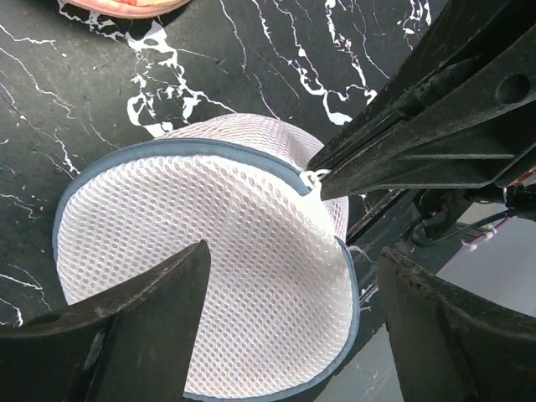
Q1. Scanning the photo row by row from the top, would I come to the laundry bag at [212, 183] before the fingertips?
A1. yes

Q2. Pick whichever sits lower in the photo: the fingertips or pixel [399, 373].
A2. pixel [399, 373]

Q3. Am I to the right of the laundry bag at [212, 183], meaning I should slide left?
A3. yes

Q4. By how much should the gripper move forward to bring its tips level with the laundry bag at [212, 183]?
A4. approx. 0.013 m

